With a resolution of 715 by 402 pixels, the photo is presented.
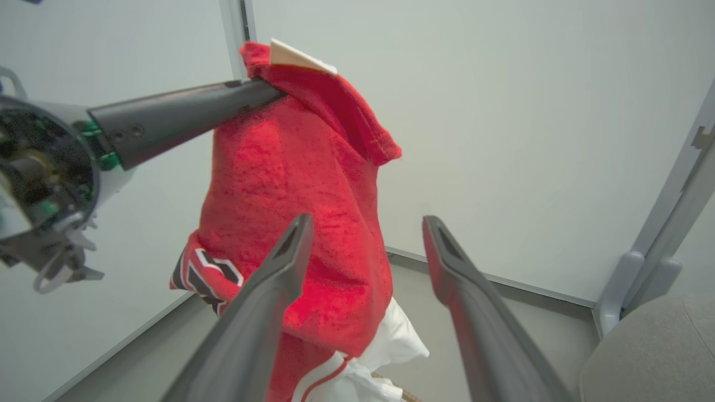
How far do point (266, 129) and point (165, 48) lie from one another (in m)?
0.566

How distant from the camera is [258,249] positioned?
0.135m

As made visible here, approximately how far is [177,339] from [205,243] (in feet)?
2.248

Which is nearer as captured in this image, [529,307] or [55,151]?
[55,151]

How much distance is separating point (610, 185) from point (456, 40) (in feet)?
1.373

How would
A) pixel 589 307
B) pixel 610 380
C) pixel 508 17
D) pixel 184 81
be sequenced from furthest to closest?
1. pixel 589 307
2. pixel 184 81
3. pixel 508 17
4. pixel 610 380

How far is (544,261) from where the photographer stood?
2.101ft

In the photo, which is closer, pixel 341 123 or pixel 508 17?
pixel 341 123

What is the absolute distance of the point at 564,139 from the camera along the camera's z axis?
0.529m

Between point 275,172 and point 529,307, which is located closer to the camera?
point 275,172

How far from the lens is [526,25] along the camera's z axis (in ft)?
1.587

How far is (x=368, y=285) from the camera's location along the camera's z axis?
0.132 metres

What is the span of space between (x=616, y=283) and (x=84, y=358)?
1096 mm

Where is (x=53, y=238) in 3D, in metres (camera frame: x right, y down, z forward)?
(-0.115, 0.014, 0.098)

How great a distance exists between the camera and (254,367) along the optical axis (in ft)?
0.199

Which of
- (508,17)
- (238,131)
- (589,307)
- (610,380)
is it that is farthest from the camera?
(589,307)

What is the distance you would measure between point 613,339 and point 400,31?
659mm

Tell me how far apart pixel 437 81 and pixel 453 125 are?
0.330ft

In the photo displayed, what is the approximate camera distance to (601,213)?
1.804ft

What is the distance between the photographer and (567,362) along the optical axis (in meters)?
0.578

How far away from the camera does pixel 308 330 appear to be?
123 mm

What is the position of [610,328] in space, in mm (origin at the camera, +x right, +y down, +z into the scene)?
(544, 275, 564)

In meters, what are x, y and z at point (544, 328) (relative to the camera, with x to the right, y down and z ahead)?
(0.457, 0.314, 0.655)
